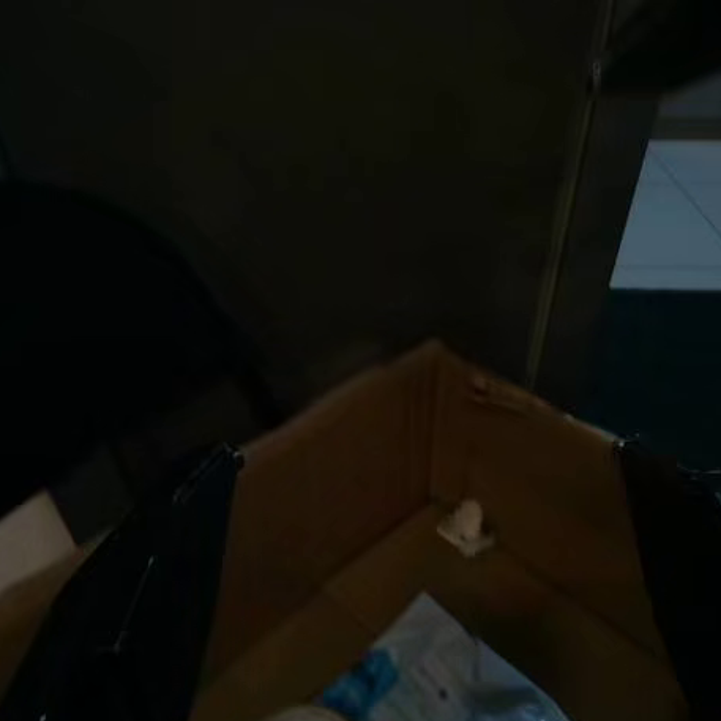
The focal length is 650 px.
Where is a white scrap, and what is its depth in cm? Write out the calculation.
Position in the image: (463, 527)
Opposite edges: (453, 513), (487, 548)
Size in the image = √((487 − 453)² + (548 − 513)²) = 49 px
Physical size ≈ 3.9 cm
Distance from the camera = focal length × physical size / size in the image = 650 × 3.9 / 49 = 51.7 cm
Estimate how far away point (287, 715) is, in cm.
37.2
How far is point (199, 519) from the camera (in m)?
0.091
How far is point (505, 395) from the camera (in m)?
0.462
